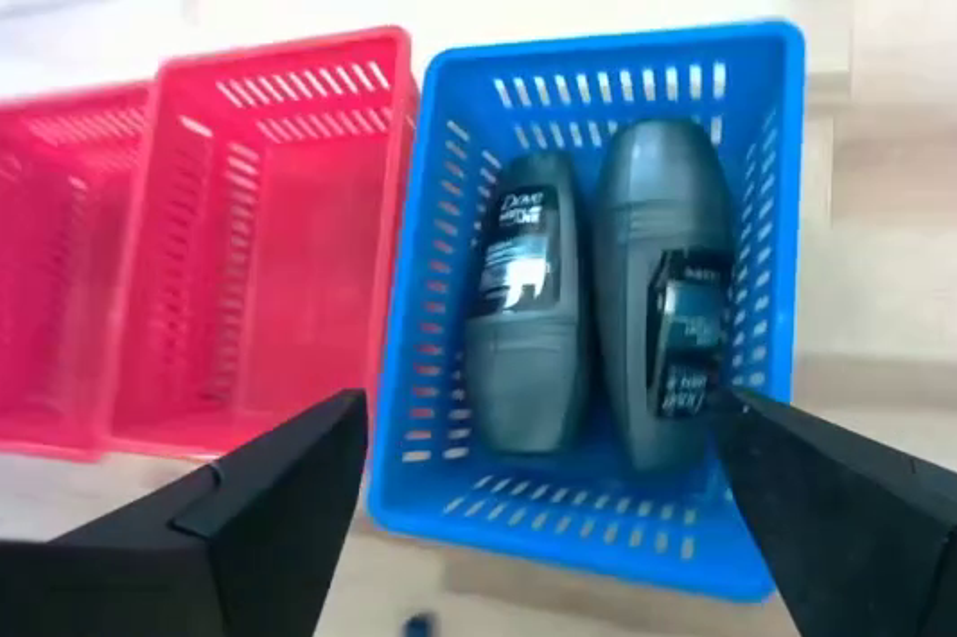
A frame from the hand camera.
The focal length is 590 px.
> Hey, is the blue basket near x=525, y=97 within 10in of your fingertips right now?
yes
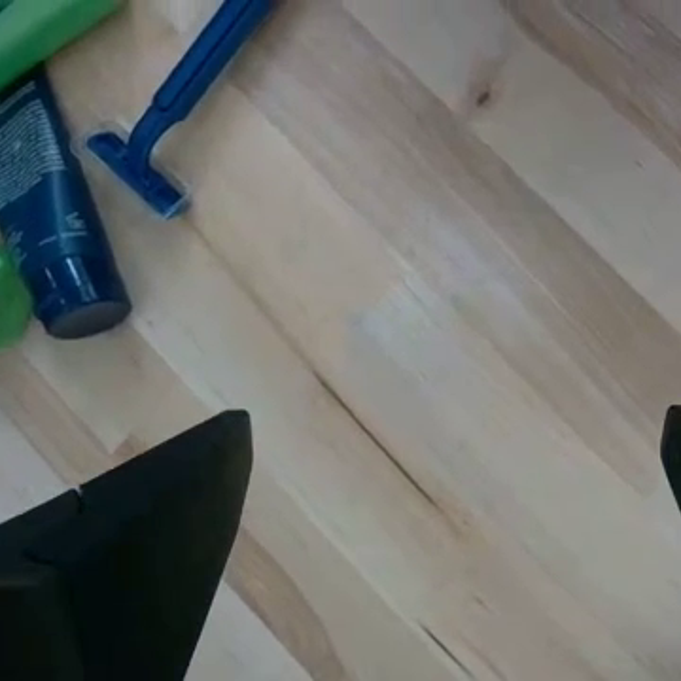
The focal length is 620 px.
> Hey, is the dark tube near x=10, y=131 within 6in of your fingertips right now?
no
